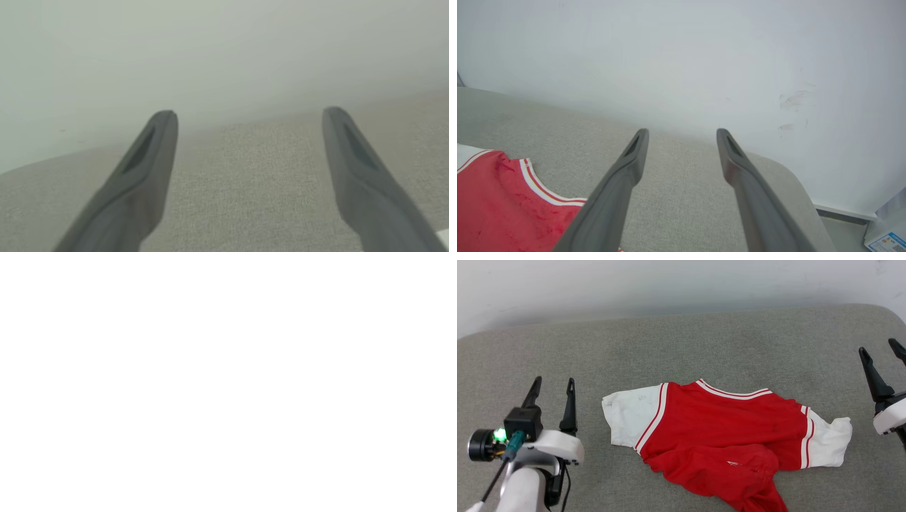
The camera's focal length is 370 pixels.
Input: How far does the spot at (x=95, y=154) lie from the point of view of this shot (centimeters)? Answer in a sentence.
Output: The depth is 47.0 cm.
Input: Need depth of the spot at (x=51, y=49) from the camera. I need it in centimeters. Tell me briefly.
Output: 58.9 cm from the camera.
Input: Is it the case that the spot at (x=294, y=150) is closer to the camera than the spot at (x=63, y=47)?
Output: yep
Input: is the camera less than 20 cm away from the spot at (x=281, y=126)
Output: nope
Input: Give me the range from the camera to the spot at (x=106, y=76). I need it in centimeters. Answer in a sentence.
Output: It's about 61.0 cm away.
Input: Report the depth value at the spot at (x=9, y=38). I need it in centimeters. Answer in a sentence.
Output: Its depth is about 58.2 cm.
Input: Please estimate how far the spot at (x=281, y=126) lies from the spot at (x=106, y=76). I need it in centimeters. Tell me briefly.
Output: Approximately 32.8 cm.
